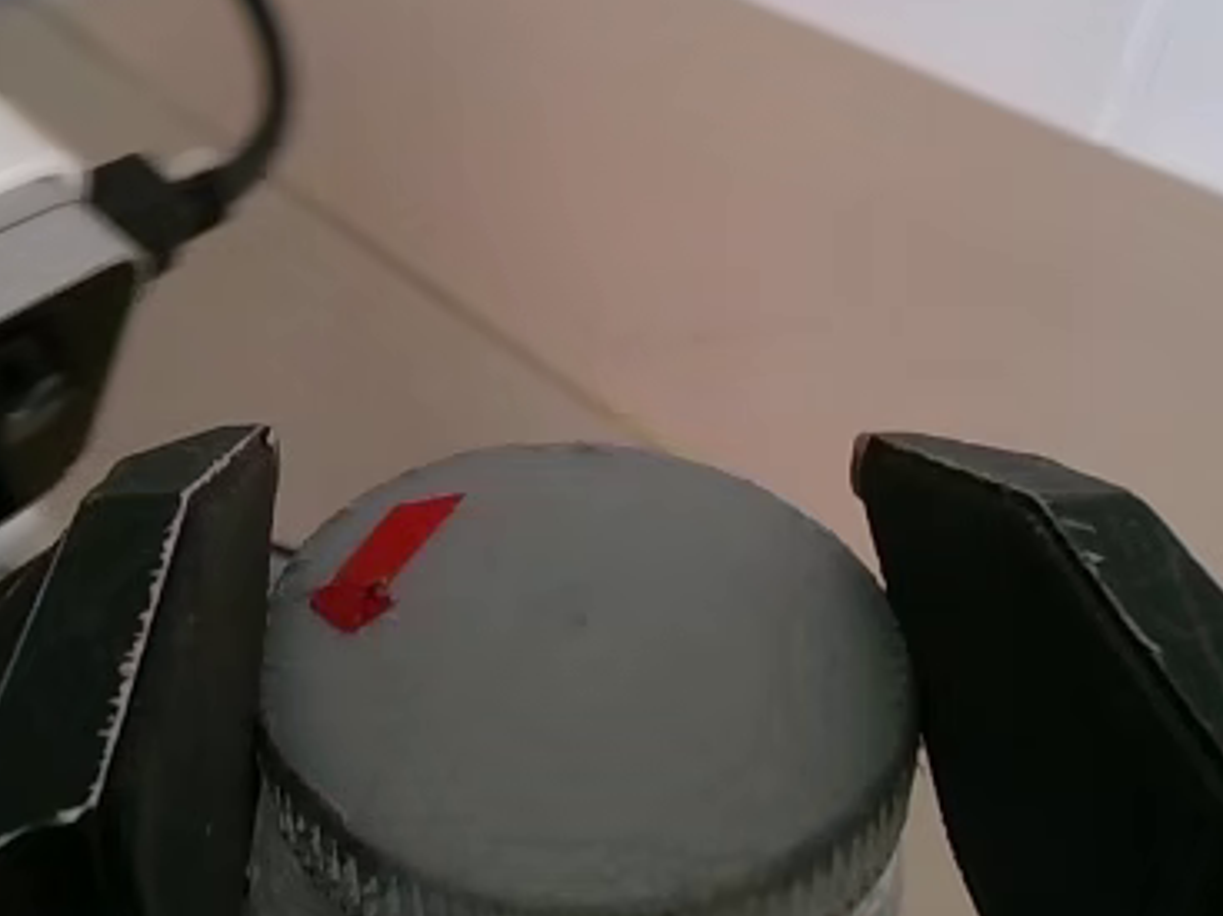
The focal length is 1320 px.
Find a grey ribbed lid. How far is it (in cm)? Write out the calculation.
Position in the image: (584, 711)
Endpoints: (264, 724), (914, 724)
Apparent size = 914 - 264 = 650 px
Actual size ≈ 4.2 cm
Depth = focal length * actual size / apparent size = 1320 * 4.2 / 650 = 8.5 cm
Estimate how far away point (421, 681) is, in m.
0.088
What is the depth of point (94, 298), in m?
0.132
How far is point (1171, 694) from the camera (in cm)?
6.4
